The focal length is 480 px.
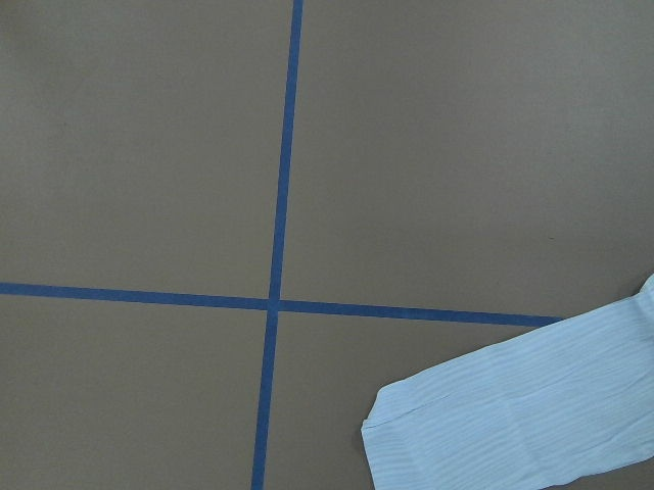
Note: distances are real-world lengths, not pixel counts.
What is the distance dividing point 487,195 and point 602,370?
0.612ft

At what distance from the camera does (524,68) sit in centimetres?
48.9

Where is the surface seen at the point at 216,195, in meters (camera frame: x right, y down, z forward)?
(-0.103, -0.049, 0.440)

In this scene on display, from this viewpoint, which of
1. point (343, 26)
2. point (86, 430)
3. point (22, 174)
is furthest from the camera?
point (343, 26)

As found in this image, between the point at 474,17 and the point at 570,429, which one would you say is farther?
the point at 474,17

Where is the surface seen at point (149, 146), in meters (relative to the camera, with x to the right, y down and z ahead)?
(-0.167, -0.095, 0.446)

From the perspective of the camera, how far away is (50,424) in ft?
1.27

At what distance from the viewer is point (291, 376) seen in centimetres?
40.8

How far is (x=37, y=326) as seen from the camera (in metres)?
0.41

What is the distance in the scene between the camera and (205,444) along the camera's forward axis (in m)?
0.39

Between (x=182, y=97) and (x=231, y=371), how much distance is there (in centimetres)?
26.3

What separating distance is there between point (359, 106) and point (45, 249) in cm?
31.8

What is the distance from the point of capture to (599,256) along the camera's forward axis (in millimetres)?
448

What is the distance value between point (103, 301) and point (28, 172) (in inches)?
5.62

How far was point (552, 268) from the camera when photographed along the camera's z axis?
443 millimetres

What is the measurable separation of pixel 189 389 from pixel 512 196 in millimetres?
343

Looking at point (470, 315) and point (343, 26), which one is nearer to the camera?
point (470, 315)

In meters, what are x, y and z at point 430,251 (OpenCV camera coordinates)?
(0.096, 0.003, 0.440)

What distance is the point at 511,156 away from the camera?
466 mm

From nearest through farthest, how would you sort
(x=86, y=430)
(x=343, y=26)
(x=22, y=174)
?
(x=86, y=430) → (x=22, y=174) → (x=343, y=26)

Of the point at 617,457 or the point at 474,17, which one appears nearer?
the point at 617,457

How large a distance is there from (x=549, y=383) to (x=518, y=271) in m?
0.10

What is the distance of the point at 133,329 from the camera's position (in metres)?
0.41
